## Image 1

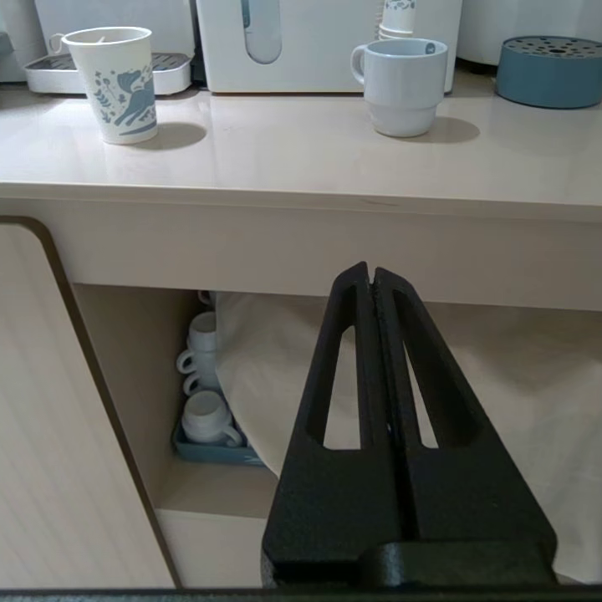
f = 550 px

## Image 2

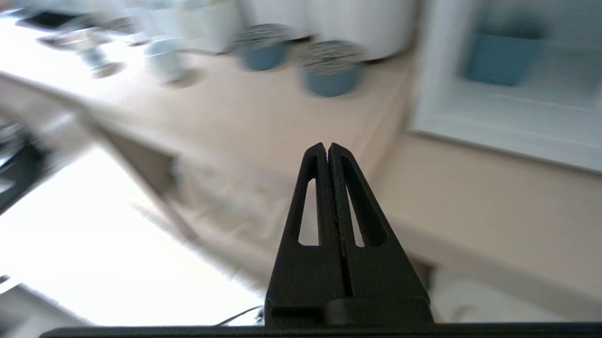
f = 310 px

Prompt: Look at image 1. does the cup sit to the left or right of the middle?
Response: Right

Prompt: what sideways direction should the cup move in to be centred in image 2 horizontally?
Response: Right

